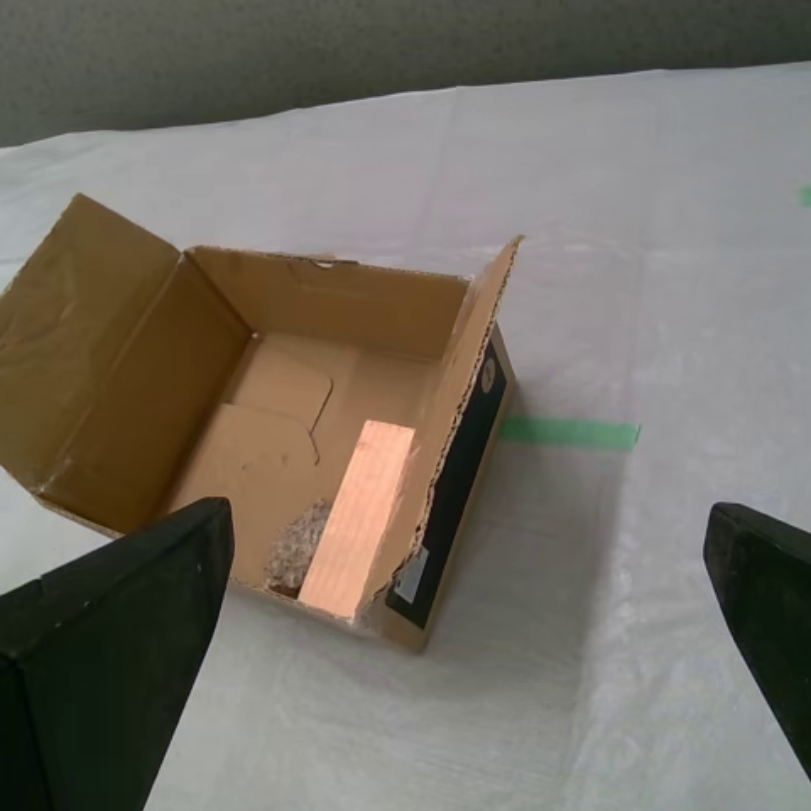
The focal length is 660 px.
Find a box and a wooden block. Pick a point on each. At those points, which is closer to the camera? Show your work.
Box: pixel (141, 379), depth: about 45.6 cm
Wooden block: pixel (359, 516), depth: about 39.5 cm
Comparison: 39.5 < 45.6
Closer to the camera: wooden block
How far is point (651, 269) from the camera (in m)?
0.481
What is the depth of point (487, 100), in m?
0.622
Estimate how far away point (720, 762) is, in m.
0.322
